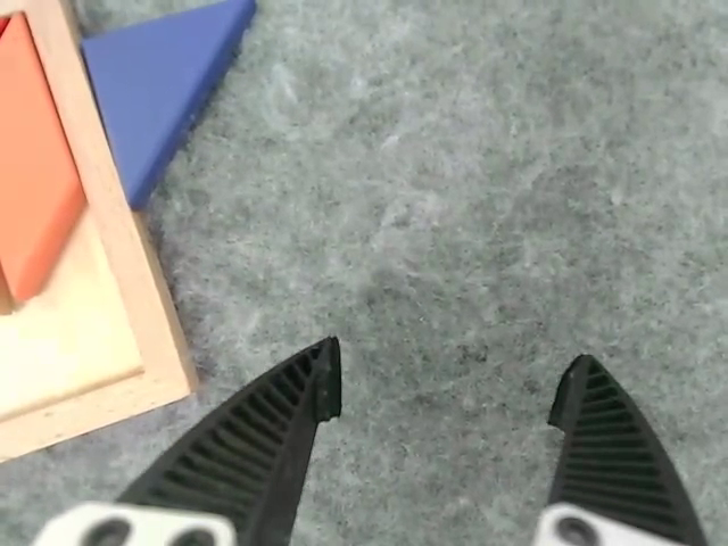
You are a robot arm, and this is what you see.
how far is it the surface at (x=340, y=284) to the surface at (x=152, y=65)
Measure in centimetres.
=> About 8.1 centimetres, straight-line.
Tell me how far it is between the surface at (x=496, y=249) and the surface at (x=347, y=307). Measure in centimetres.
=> Looks like 4.9 centimetres.
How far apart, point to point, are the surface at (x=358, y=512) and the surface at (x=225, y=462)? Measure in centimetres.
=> I get 7.7 centimetres.
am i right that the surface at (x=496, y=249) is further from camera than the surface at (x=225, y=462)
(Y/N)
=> Y
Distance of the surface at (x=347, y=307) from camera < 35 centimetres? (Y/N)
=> Y
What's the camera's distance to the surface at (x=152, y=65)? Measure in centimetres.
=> I'd say 14.4 centimetres.
